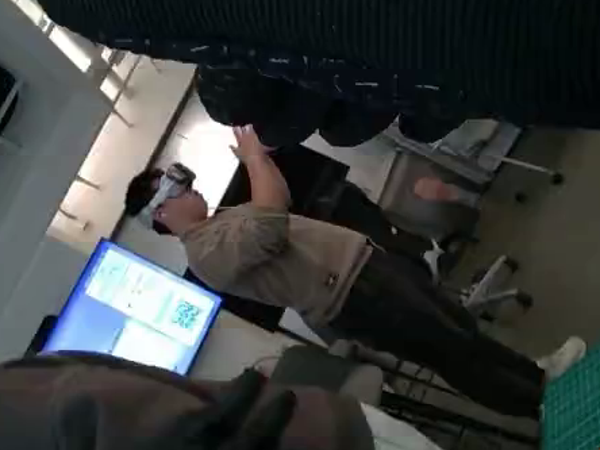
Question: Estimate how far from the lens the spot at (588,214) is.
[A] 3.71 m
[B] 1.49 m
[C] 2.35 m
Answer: C

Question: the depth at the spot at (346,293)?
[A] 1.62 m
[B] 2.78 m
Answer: A

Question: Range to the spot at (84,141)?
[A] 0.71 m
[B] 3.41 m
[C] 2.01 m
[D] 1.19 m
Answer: B

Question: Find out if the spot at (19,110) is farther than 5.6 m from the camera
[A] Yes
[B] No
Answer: B

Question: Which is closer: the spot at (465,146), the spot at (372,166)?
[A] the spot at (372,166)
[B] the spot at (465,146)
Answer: B

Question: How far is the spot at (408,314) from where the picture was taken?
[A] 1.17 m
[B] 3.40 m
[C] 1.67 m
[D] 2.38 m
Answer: C

